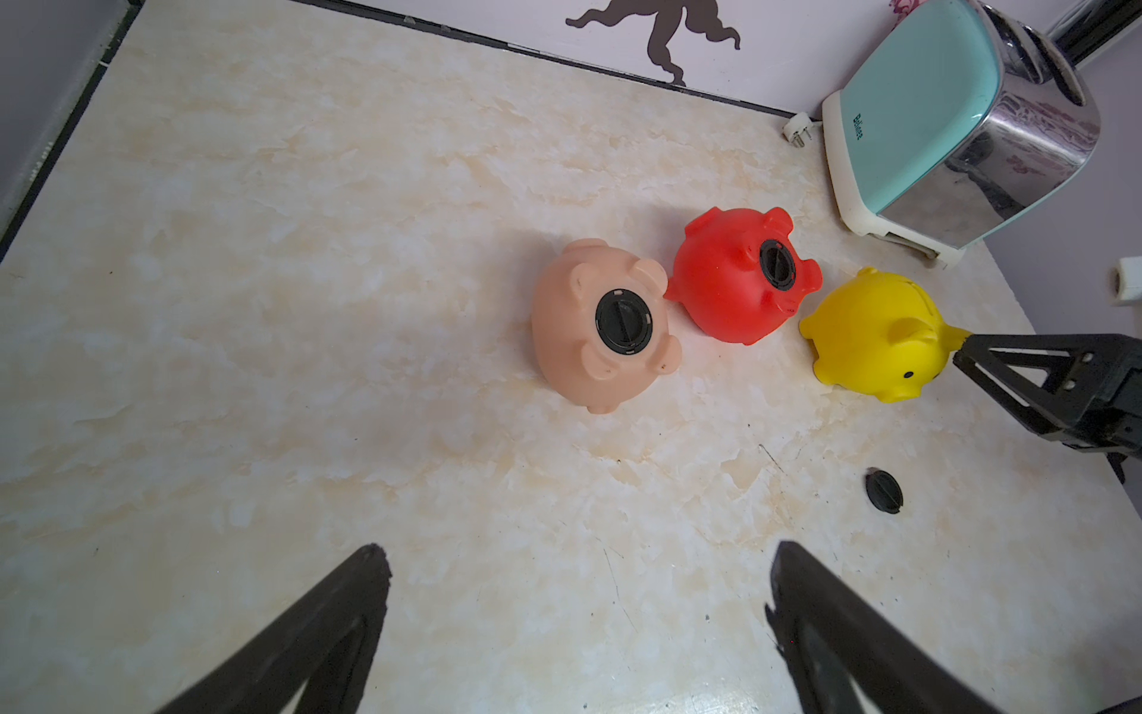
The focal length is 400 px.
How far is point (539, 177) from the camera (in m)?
0.429
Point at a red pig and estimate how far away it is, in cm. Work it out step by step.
Pixel: (743, 281)
Edges: (692, 221), (788, 317)
Span in pixels = √((788 − 692)² + (317 − 221)²) = 136 px
Physical span ≈ 11.3 cm
Depth = focal length × physical span / span in pixels = 400 × 11.3 / 136 = 33.2 cm
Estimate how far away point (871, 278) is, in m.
0.385
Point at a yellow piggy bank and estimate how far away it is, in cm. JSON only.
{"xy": [882, 338], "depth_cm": 35.9}
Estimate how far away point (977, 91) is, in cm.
40.9
